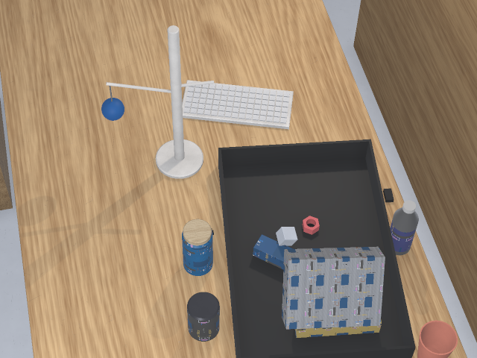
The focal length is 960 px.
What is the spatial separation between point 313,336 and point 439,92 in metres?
1.008

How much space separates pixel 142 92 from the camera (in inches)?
106.00

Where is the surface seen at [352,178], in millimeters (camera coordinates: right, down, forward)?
(300, -1, 2526)

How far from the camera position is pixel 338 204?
2.476 m

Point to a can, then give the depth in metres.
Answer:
[203, 316], 2.157 metres

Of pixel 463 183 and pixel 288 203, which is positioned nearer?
pixel 288 203

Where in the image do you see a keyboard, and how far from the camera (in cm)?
(238,104), 265.1 cm

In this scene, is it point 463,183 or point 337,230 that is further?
point 463,183

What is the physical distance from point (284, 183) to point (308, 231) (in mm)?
163

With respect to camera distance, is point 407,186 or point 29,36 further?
point 407,186

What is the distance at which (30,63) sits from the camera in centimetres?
274.9

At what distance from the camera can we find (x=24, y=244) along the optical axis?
239.0 centimetres

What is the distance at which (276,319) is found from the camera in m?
2.276

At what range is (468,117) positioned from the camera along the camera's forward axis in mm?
2723

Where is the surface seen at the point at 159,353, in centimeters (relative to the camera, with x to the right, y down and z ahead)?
(-18.2, 40.2, 222.3)

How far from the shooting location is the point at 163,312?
2.286 meters

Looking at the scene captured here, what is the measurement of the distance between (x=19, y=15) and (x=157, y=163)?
0.711m

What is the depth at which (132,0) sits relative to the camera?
2.911m

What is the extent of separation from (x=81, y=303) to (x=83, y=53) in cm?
82.1
